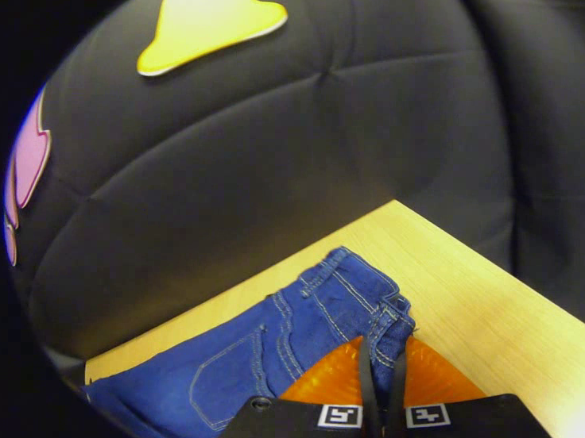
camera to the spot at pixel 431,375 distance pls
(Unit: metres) About 0.078m from the camera.
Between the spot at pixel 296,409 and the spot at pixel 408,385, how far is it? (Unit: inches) Best guess: 1.9in.
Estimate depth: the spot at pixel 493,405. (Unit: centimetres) It's about 4.1cm away.
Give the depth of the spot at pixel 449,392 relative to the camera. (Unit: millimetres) It's 63mm away.
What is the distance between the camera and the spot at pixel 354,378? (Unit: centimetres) It's 9.1cm away.
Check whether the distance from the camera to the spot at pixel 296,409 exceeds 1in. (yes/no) Yes
